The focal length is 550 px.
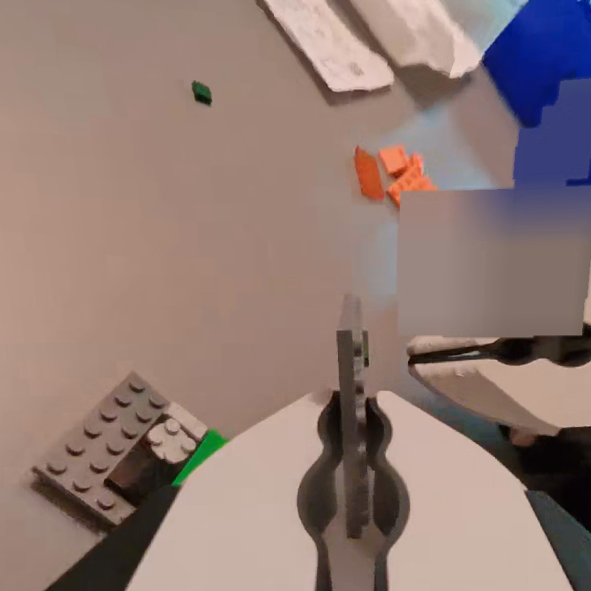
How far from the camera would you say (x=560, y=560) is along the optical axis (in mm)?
69

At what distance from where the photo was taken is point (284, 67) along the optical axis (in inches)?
14.57

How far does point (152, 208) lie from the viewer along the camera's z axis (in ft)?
0.799

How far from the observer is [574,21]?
24.51 inches

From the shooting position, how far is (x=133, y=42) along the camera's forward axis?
11.54 inches

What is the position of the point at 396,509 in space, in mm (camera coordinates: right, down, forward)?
(18, 37, 86)

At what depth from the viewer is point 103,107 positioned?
0.846 ft

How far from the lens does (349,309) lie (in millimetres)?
131

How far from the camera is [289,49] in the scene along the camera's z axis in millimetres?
385

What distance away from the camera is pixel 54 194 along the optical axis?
21.9 centimetres
